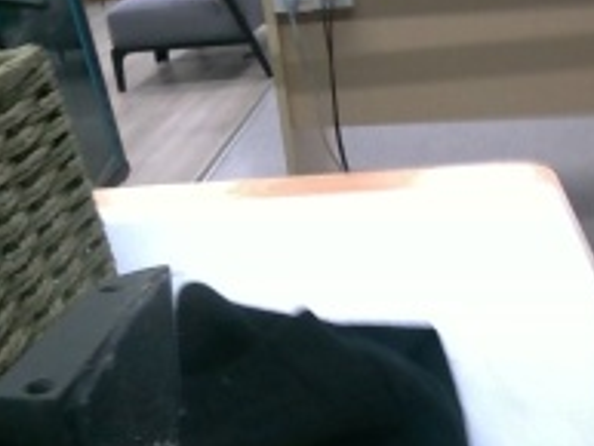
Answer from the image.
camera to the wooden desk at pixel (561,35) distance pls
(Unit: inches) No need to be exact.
approximately 55 in
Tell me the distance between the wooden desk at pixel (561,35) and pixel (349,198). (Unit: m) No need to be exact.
approximately 1.19 m
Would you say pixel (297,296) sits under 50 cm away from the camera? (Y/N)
Y
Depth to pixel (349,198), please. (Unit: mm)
approximately 398 mm
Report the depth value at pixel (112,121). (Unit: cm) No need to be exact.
approximately 225 cm
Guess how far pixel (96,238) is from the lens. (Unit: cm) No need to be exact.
approximately 30 cm
